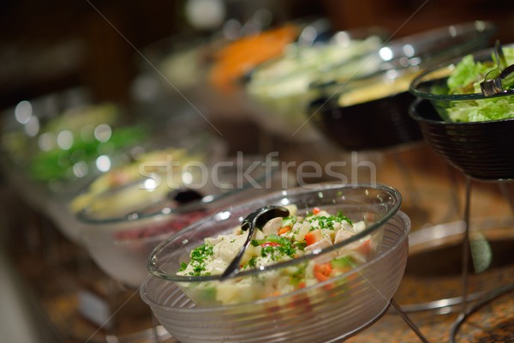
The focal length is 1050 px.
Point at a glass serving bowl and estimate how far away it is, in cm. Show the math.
Location: (164, 211)
Edges: (86, 247), (277, 165)
Apparent size = √((277 − 86)² + (247 − 165)²) = 208 px
Real size ≈ 26.7 cm
Distance from the camera = focal length × real size / apparent size = 1050 × 26.7 / 208 = 134.8 cm
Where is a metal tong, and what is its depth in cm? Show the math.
Location: (498, 75)
Edges: (492, 95), (499, 40)
Apparent size = √((499 − 492)² + (95 − 40)²) = 55 px
Real size ≈ 5.6 cm
Distance from the camera = focal length × real size / apparent size = 1050 × 5.6 / 55 = 106.9 cm
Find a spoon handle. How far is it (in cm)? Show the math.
Location: (238, 257)
Edges: (222, 279), (254, 226)
Apparent size = √((254 − 222)² + (279 − 226)²) = 62 px
Real size ≈ 5.7 cm
Distance from the camera = focal length × real size / apparent size = 1050 × 5.7 / 62 = 96.5 cm
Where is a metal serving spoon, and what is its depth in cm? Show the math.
Location: (250, 228)
Edges: (221, 279), (272, 206)
Apparent size = √((272 − 221)² + (279 − 206)²) = 89 px
Real size ≈ 9.1 cm
Distance from the camera = focal length × real size / apparent size = 1050 × 9.1 / 89 = 107.4 cm
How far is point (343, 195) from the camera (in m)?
1.12
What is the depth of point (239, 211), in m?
1.17
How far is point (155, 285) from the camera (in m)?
1.06
